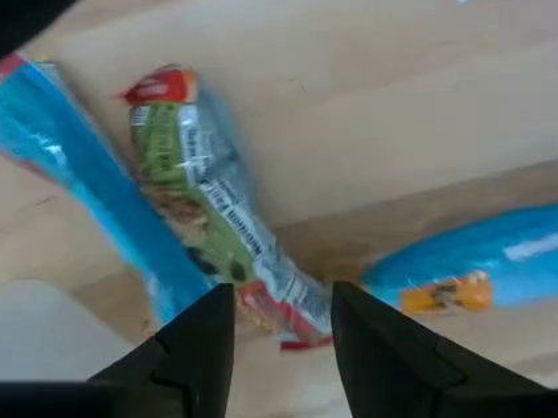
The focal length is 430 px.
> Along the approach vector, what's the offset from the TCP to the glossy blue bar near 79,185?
approx. 44 mm
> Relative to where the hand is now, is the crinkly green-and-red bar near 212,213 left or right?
left
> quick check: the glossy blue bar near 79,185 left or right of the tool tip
left
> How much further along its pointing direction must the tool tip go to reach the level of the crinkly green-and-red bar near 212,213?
approx. 46 mm
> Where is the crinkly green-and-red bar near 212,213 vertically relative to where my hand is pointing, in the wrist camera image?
up by 9 mm
